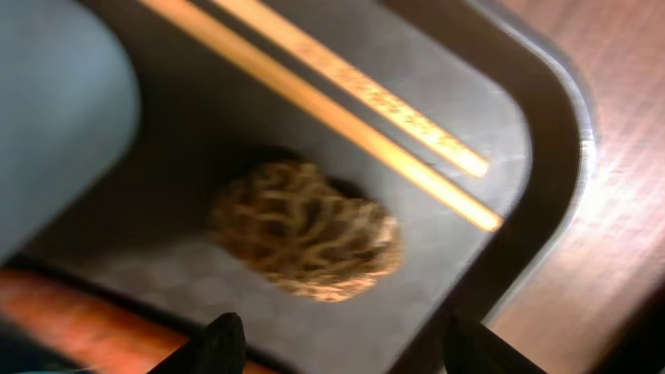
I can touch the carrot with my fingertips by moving 8.0 cm to the left, 2.5 cm down and 1.9 cm forward.
